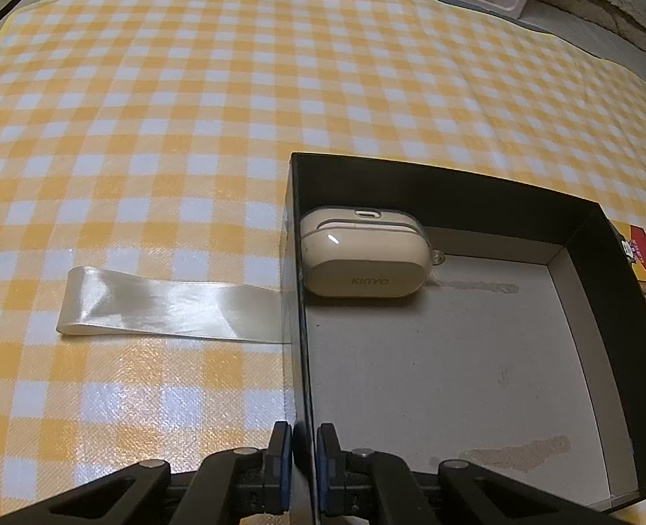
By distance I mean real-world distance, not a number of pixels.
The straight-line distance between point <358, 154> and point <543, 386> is 0.205 m.
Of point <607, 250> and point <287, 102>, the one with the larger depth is point <287, 102>.
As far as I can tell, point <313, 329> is 0.220 m from the camera.
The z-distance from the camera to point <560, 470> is 0.195 m.
